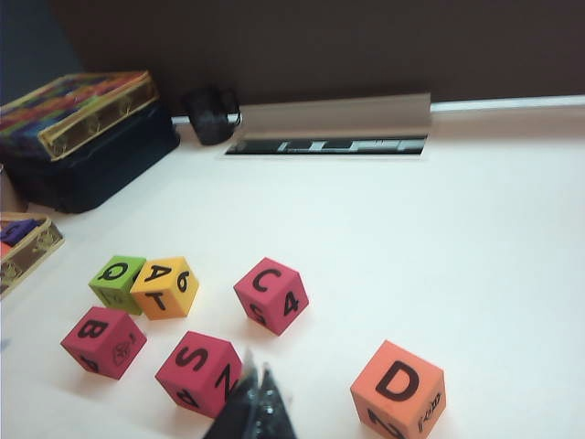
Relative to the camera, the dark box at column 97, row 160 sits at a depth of 737 millimeters.
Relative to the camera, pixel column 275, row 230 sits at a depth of 573 millimeters.
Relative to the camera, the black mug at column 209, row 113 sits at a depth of 819 millimeters.
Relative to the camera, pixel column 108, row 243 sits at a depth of 650 millimeters.
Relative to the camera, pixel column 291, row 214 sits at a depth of 595 millimeters.
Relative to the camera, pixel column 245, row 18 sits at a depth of 725 millimeters.
